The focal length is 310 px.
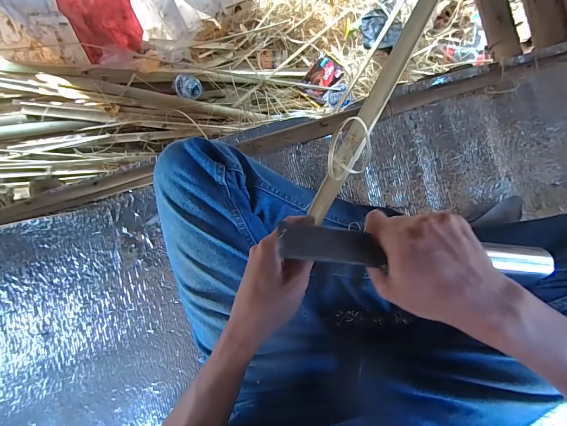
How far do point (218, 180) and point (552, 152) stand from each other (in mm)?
543

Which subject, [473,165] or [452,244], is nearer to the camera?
[452,244]

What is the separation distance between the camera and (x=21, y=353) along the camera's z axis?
0.48 meters

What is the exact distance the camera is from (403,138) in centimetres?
52.6

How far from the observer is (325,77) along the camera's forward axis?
0.94 m

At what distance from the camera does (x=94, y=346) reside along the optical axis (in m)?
0.49

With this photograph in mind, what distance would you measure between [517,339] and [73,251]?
1.901 feet

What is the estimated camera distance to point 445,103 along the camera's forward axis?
1.727ft

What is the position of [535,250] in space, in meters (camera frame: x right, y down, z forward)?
(0.258, 0.038, 0.321)

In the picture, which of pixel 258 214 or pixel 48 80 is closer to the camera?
pixel 258 214

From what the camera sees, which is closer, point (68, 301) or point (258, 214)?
point (258, 214)

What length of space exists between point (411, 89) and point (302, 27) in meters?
0.57

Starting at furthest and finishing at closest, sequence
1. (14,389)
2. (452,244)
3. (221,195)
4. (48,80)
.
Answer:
1. (48,80)
2. (14,389)
3. (221,195)
4. (452,244)

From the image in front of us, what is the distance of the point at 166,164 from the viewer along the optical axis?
15.45 inches

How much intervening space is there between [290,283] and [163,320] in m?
0.30

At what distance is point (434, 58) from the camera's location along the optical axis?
40.00 inches

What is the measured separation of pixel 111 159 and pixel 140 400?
669 mm

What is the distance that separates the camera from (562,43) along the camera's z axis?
1.781 feet

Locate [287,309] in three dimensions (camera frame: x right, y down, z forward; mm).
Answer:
(4, 89, 286)

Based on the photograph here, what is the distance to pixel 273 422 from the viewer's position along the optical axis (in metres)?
0.37

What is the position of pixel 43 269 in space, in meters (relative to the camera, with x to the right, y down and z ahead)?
(-0.383, 0.090, 0.499)

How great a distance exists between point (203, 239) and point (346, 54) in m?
0.81

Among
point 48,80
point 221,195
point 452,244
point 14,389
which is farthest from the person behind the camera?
point 48,80
